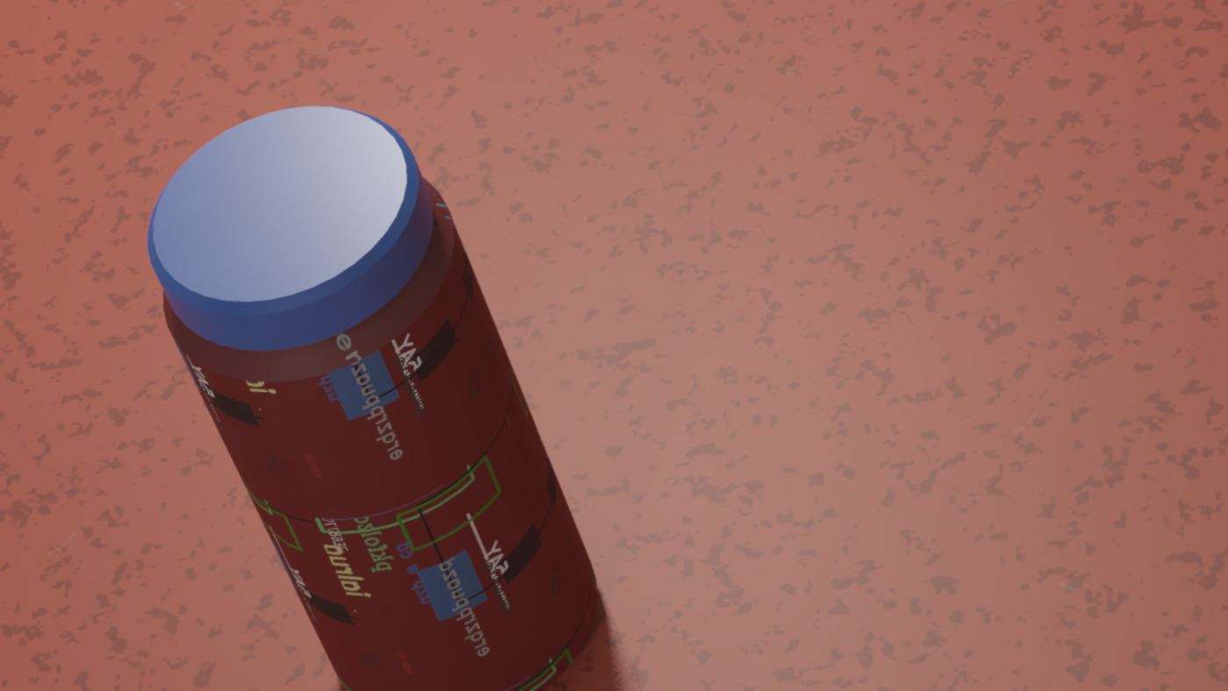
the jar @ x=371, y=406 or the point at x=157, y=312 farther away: The point at x=157, y=312
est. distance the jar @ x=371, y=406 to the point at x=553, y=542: 8.0 cm
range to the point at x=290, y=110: 92.0 cm
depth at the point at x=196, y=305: 89.0 cm
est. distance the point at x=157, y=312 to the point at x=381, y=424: 20.8 cm
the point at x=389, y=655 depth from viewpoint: 96.4 cm
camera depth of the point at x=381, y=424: 90.8 cm
